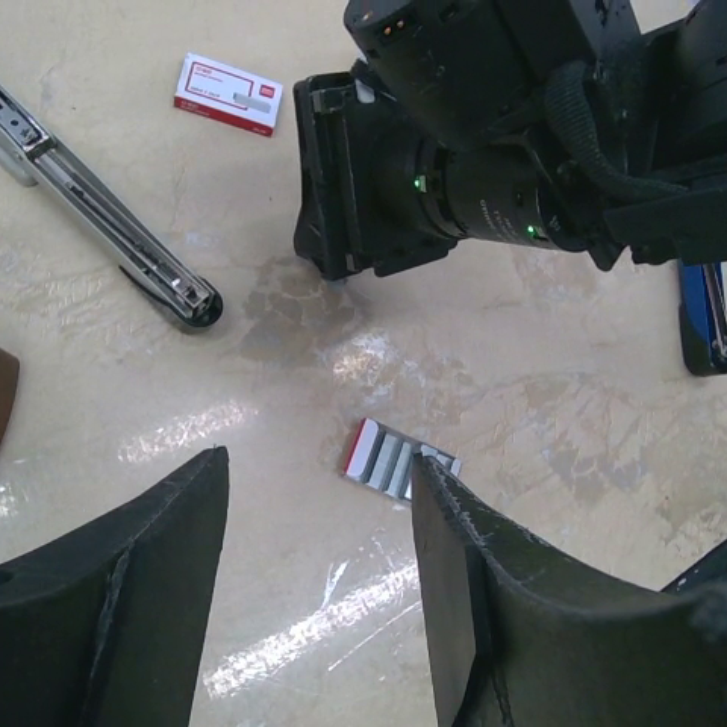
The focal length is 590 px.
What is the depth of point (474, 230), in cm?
25.0
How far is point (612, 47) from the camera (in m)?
0.177
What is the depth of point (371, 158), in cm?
28.1
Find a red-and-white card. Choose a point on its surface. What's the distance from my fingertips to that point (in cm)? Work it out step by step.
Where the fingertips would meet: pixel (319, 466), depth ≈ 14.8 cm
Red-and-white card: pixel (229, 94), depth ≈ 40.0 cm
Ahead = object depth - fingertip depth = 40.0 - 14.8 = 25.2 cm
Right of the fingertips ≈ -7.5 cm
Down from the fingertips ≈ -21.1 cm
Distance = √(ahead² + right² + down²) = √(25.2² + (-7.5)² + (-21.1)²) = 33.7 cm
